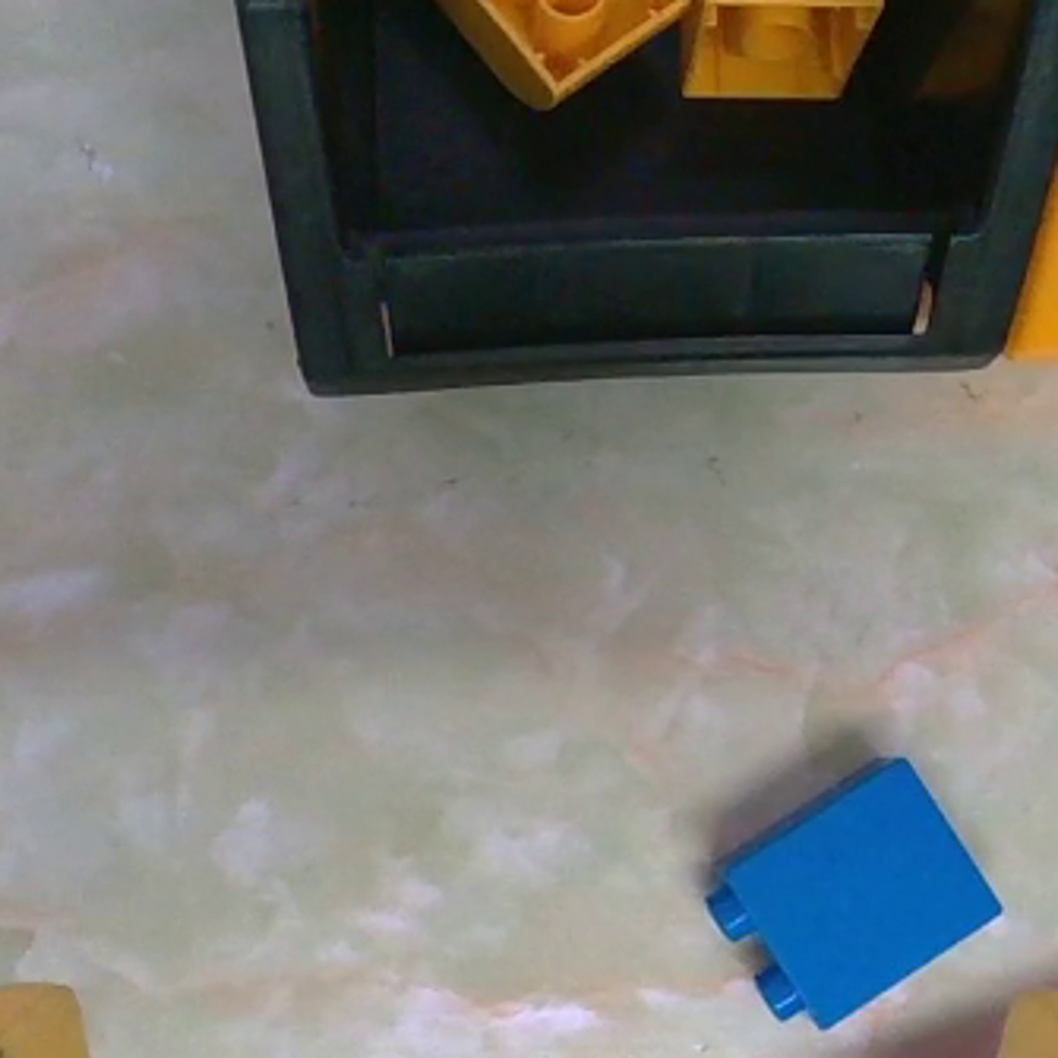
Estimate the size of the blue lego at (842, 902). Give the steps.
Real size ≈ 3.8 cm
Edge pixels: (770, 949), (952, 831)
Size in pixels = √((952 − 770)² + (949 − 831)²) = 217 px
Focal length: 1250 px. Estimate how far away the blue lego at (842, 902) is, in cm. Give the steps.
Distance = focal length × real size / size in pixels = 1250 × 3.8 / 217 = 21.9 cm
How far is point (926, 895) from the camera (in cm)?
21.3
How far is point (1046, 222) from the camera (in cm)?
19.6
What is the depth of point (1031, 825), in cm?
23.0
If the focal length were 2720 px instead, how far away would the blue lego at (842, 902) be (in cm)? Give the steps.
Distance = focal length × real size / size in pixels = 2720 × 3.8 / 217 = 47.6 cm
